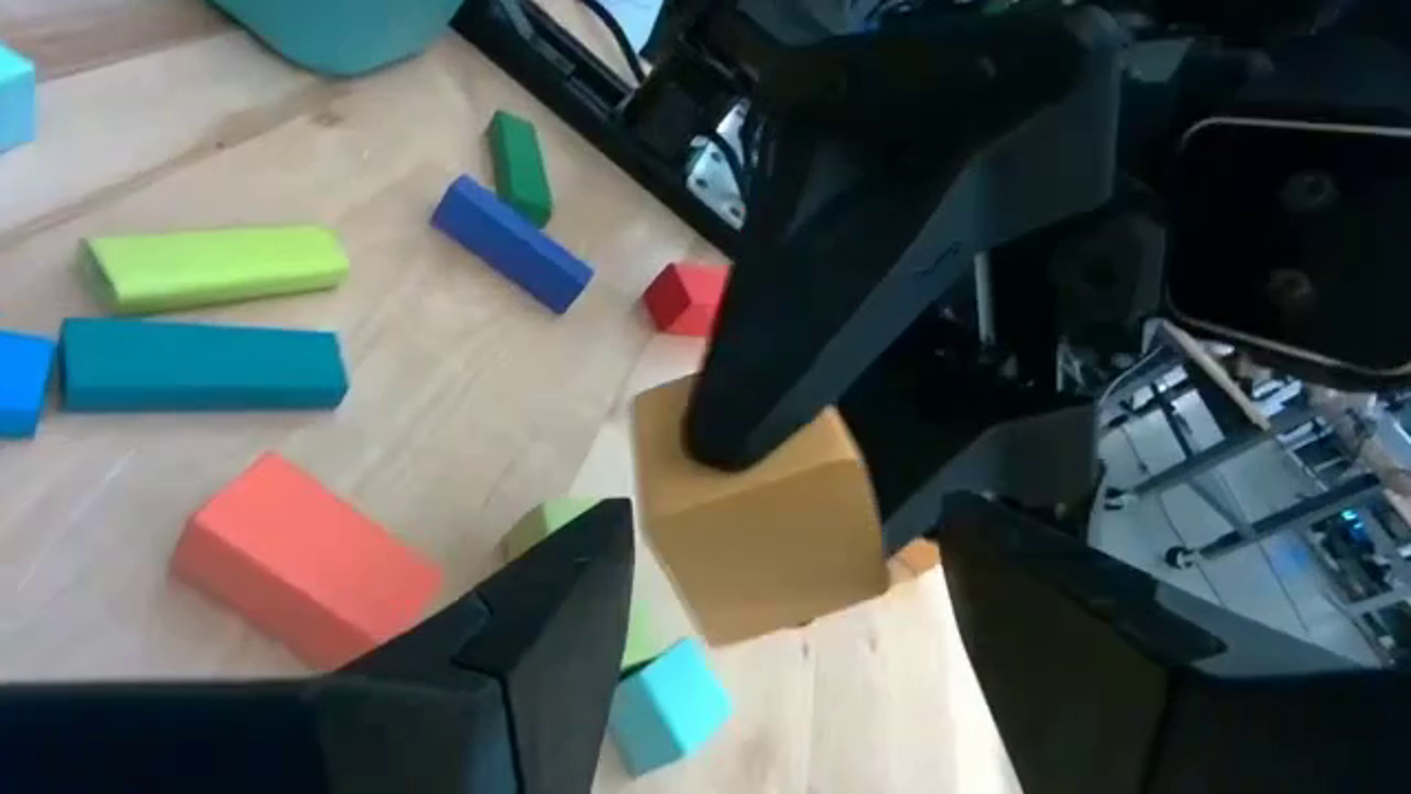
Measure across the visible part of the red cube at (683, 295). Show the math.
Real size ~ 4.0 cm
Opposite edges: (679, 334), (688, 262)
Size in pixels = sqrt((688 - 679)**2 + (334 - 262)**2) = 73 px
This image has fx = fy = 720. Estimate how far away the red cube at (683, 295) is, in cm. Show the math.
Depth = focal length * real size / size in pixels = 720 * 4.0 / 73 = 39.5 cm
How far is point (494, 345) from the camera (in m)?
0.317
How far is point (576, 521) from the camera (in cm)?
9.6
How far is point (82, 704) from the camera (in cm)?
3.7
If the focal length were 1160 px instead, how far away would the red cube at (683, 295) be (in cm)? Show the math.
Depth = focal length * real size / size in pixels = 1160 * 4.0 / 73 = 63.6 cm
